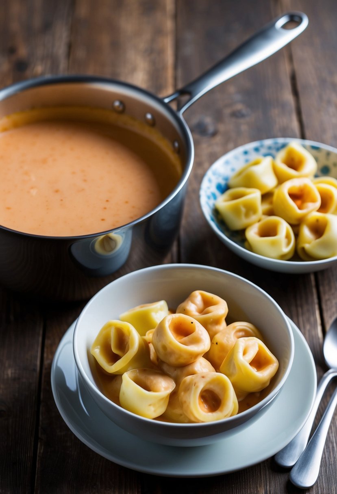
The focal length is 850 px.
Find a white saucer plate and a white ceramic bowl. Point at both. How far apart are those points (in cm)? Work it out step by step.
White saucer plate: pixel (185, 457), depth: about 54.5 cm
White ceramic bowl: pixel (175, 294), depth: about 63.3 cm
Gap in the image plane: about 10.0 cm
Depth gap = 63.3 - 54.5 = 8.8 cm
Distance = sqrt(gap in the image plane^2 + depth gap^2) = sqrt(10.0^2 + 8.8^2) = 13.3 cm
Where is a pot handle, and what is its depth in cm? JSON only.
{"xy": [243, 56], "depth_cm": 74.9}
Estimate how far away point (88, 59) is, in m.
0.945
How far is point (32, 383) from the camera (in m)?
0.625
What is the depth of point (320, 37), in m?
0.970
